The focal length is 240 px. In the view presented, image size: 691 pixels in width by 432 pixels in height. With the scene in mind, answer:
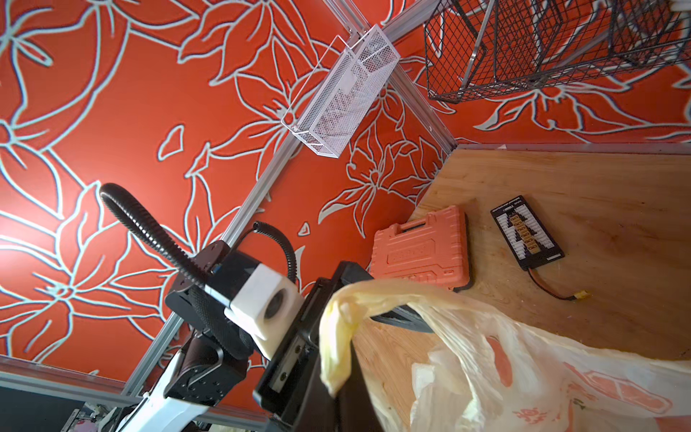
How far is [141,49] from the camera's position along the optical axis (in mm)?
482

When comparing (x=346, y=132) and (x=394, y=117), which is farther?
(x=394, y=117)

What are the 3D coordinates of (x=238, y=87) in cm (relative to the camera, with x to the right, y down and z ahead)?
(-23.1, -26.5, 56.0)

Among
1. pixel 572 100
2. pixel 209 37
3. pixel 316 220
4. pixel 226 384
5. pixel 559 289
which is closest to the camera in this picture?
pixel 226 384

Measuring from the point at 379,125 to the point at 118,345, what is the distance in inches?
33.69

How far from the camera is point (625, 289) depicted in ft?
1.158

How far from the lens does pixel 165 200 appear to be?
0.553 m

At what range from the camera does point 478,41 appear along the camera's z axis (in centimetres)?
36.2

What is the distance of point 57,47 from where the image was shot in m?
0.436

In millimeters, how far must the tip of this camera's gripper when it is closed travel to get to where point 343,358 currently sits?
21

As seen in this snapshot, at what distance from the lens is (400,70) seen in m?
0.678

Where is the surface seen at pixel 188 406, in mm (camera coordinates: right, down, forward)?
(-186, 228, 301)

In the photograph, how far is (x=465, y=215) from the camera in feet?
2.036

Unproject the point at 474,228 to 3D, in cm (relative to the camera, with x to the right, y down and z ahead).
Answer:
(33.1, 3.9, 58.4)

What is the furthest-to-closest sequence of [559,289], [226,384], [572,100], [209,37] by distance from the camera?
[209,37] > [572,100] > [559,289] > [226,384]

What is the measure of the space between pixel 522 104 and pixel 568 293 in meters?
0.371

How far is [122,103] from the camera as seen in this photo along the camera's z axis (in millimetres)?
488

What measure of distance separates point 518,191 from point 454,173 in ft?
0.653

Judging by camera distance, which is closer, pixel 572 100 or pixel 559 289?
pixel 559 289

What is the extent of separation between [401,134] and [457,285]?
1.478 ft

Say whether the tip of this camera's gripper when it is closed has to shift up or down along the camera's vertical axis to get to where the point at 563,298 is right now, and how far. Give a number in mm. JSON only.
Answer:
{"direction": "down", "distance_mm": 84}

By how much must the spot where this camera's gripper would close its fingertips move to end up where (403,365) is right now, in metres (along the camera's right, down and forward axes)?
(0.147, 0.276, 0.450)

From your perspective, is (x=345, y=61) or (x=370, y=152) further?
(x=370, y=152)

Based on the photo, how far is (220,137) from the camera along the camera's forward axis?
1.861 ft

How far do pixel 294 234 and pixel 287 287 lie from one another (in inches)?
18.77

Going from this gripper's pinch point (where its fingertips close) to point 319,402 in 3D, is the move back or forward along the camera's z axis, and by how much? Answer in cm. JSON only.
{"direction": "back", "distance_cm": 3.2}

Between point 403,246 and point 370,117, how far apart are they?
0.356 metres
